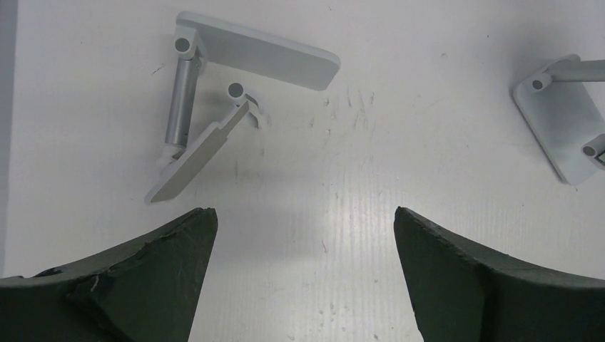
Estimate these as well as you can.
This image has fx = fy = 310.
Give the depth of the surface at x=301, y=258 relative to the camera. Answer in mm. about 256mm
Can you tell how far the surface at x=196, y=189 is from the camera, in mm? about 247mm
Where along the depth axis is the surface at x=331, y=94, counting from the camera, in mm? about 263mm
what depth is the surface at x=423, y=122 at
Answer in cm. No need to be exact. about 27cm
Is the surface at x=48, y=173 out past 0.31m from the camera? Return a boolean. false
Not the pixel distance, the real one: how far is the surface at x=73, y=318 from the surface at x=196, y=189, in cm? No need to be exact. about 19cm
